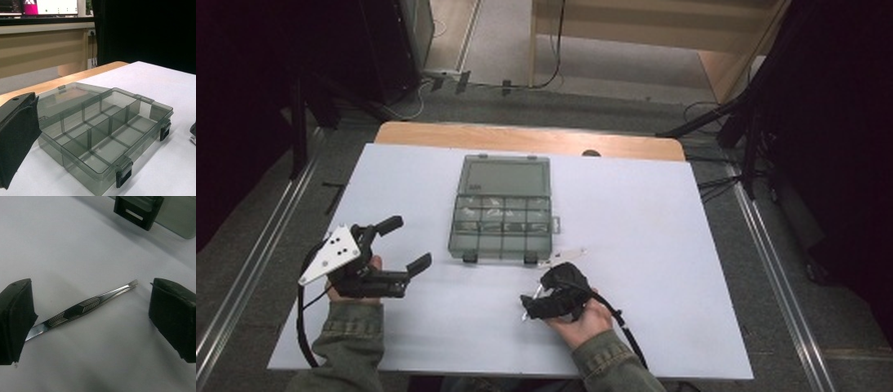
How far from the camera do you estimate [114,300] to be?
11.0cm

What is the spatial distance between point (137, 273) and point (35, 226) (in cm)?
7.9

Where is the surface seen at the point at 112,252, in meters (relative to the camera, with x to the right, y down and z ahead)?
(0.010, -0.027, 0.117)

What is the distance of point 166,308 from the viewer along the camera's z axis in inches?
3.23

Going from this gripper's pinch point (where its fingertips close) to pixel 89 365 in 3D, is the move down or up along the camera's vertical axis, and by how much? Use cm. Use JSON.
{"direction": "down", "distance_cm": 3.5}

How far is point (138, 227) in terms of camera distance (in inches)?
4.79

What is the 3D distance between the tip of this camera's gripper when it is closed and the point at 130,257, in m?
0.038

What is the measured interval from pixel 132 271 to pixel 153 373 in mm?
60

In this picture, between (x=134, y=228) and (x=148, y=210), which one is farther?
(x=134, y=228)

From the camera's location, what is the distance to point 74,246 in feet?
0.392

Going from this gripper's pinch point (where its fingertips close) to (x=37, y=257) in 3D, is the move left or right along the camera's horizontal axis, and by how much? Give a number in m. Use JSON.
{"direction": "left", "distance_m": 0.038}

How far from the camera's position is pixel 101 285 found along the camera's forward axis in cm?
11.2

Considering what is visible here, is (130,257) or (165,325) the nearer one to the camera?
(165,325)

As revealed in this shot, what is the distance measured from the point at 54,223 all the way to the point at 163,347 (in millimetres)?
108

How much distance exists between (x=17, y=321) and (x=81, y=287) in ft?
0.164

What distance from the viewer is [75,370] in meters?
0.102

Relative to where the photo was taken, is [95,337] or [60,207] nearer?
[95,337]

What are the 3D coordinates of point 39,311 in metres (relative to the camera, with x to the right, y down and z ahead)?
(-0.037, 0.011, 0.109)

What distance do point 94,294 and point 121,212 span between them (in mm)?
56

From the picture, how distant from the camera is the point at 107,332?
0.348 ft

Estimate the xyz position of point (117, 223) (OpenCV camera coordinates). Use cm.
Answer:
(1.3, -4.8, 12.3)

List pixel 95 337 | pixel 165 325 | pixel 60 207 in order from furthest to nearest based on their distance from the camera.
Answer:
pixel 60 207, pixel 95 337, pixel 165 325

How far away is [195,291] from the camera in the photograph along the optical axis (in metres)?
0.110

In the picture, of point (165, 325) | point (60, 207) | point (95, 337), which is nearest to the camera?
point (165, 325)

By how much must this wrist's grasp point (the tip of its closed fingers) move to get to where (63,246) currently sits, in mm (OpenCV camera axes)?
(-20, -39, 7)

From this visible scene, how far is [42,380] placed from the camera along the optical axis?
0.101 meters

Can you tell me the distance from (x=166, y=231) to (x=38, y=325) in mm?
101
